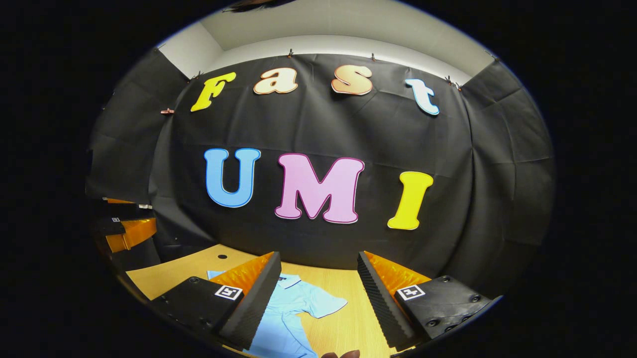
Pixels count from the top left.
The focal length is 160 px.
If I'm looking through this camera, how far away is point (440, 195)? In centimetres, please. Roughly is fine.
60 cm

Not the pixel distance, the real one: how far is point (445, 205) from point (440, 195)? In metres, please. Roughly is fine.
0.07 m

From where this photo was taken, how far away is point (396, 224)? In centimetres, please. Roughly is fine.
63 cm

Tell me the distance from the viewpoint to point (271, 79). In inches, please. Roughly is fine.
25 in

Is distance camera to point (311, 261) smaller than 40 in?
yes

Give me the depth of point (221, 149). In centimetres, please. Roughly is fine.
65 cm

